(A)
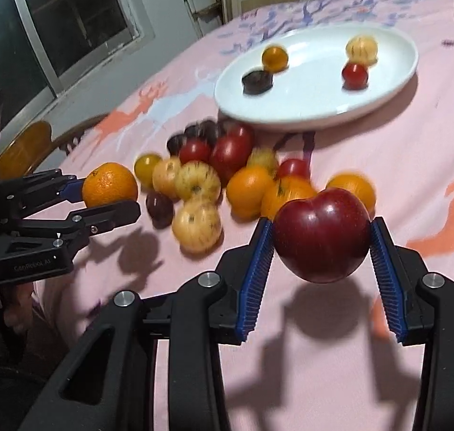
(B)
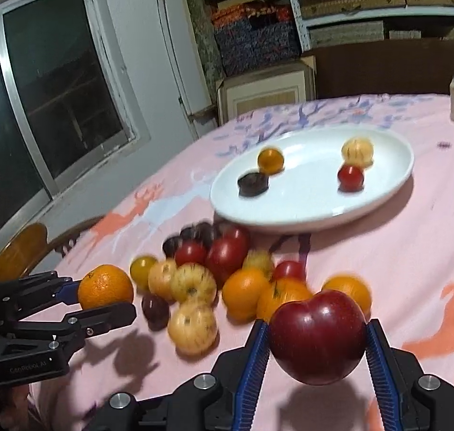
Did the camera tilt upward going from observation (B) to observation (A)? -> No
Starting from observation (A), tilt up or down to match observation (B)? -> Up
